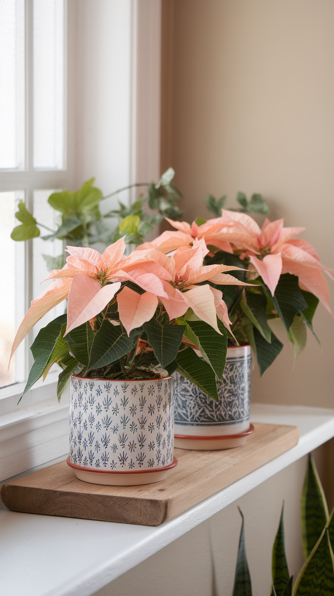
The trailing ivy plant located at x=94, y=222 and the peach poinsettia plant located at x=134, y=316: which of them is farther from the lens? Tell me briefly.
Looks like the trailing ivy plant.
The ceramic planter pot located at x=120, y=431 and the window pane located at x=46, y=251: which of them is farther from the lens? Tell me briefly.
Looks like the window pane.
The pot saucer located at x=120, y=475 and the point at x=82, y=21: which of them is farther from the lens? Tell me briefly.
Looks like the point at x=82, y=21.
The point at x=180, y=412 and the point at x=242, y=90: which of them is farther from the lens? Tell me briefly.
Looks like the point at x=242, y=90.
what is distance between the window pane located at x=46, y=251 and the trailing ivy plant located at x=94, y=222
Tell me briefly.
0.1 m
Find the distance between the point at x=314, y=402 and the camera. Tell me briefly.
Estimated at 1.7 m.
